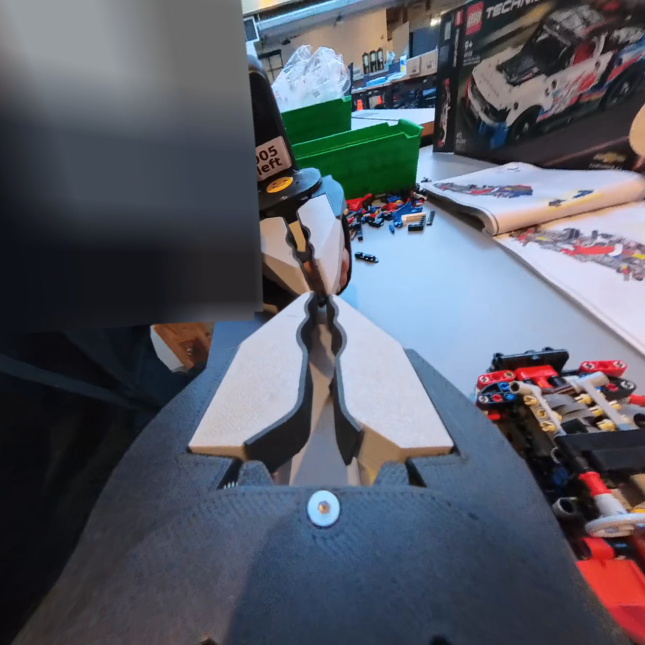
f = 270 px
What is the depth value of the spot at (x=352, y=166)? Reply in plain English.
That's 54.3 centimeters.

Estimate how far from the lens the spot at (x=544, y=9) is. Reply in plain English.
That's 43.1 centimeters.

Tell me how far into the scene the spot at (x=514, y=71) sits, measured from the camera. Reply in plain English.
50.2 centimeters, roughly.

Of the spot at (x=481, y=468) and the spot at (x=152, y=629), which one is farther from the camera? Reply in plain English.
The more distant is the spot at (x=481, y=468).

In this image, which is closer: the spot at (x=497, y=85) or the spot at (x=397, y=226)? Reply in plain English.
The spot at (x=397, y=226), it seems.

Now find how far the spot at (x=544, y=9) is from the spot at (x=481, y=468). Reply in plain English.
I get 72.1 centimeters.

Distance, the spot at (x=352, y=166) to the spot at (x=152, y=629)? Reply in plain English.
About 62.4 centimeters.

